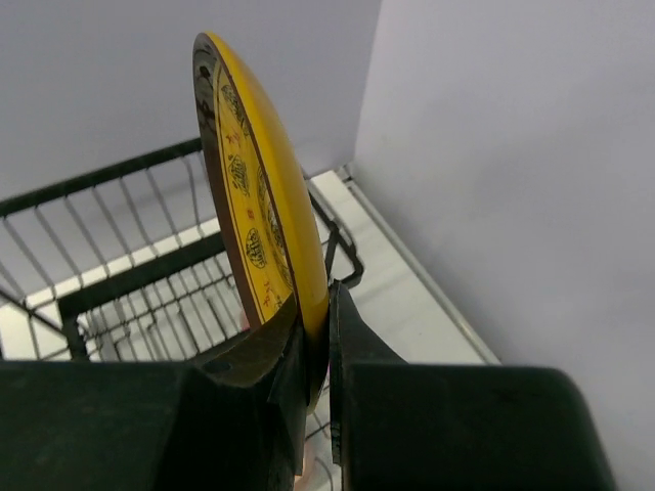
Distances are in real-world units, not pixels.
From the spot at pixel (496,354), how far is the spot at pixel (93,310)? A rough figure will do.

57 centimeters

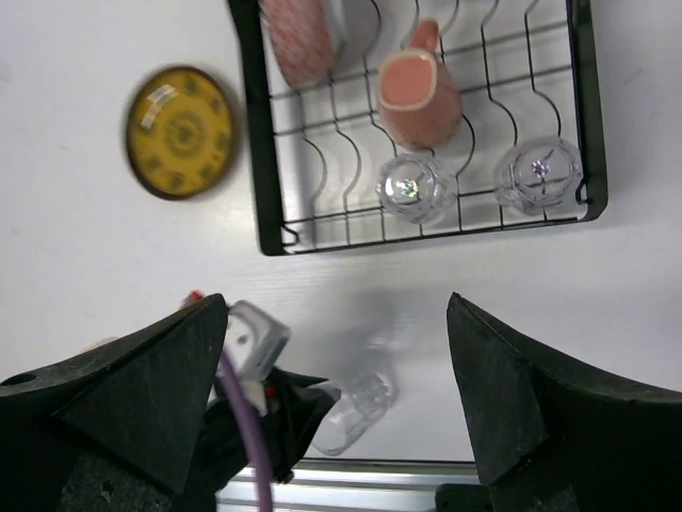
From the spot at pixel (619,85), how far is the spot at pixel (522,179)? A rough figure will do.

15 centimeters

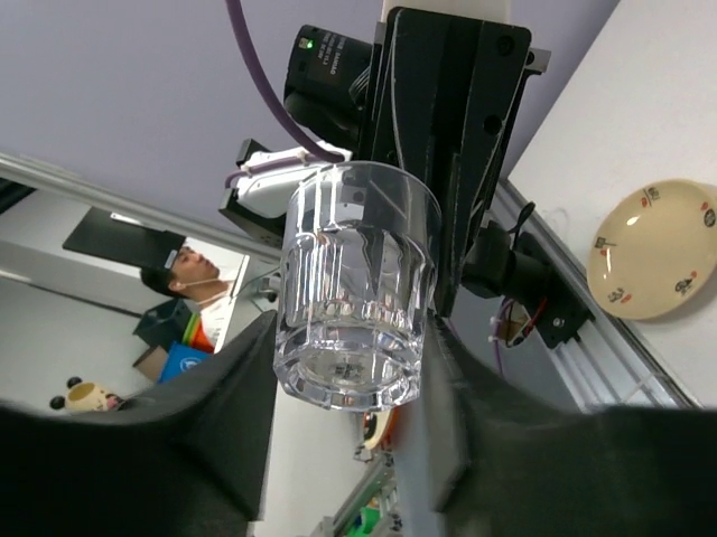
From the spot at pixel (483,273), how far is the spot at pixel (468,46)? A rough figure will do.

38 centimeters

